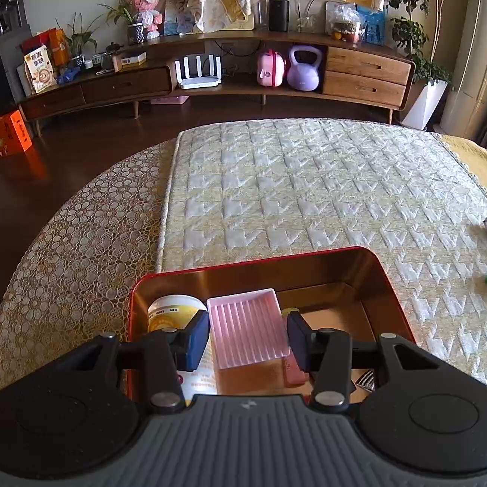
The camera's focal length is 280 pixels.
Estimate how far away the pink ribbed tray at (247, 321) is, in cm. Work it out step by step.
True span ~ 3.9 cm
Opposite edges: (241, 293), (254, 363)
Span in pixels = sqrt((254 - 241)**2 + (363 - 293)**2) = 71 px
Depth = focal length * true span / span in pixels = 280 * 3.9 / 71 = 15.4 cm
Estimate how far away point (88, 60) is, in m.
1.305
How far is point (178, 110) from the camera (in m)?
1.551
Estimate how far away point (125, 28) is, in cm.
121.2
